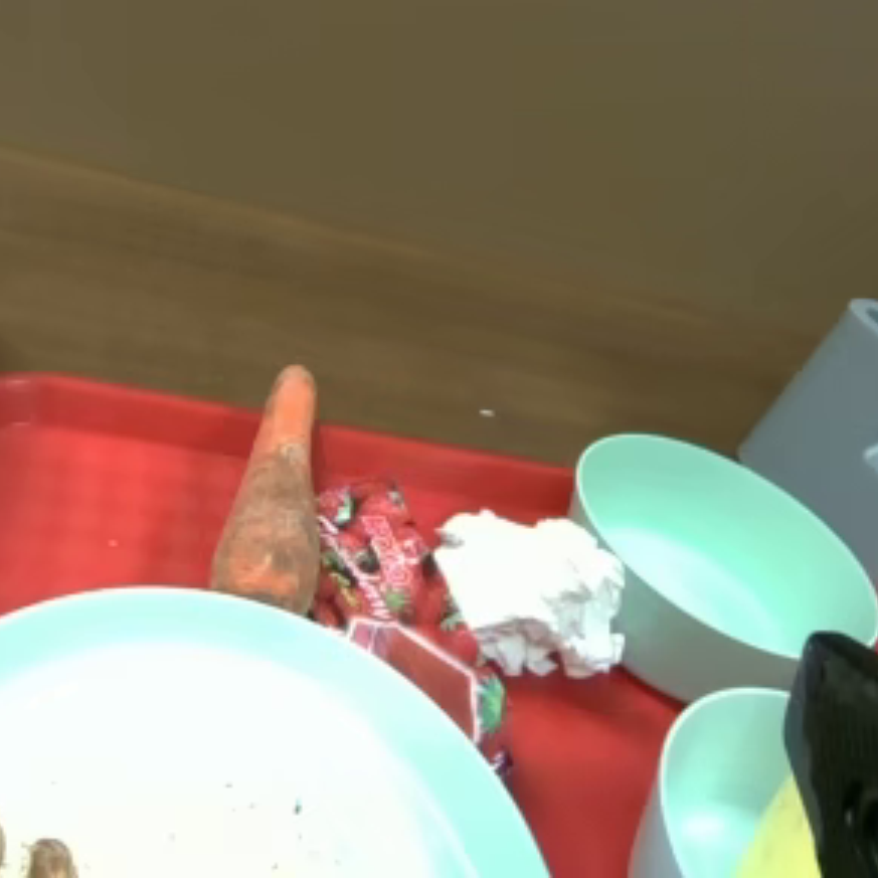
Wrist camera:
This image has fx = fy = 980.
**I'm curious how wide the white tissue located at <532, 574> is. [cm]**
About 5.5 centimetres

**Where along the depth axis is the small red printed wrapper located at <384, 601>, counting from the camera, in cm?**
About 34.3 centimetres

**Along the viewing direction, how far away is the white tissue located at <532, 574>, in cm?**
About 33.1 centimetres

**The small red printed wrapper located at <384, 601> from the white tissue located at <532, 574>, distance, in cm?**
About 5.2 centimetres

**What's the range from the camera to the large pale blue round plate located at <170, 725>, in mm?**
About 277 millimetres

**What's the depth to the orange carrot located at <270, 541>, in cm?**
About 31.6 centimetres

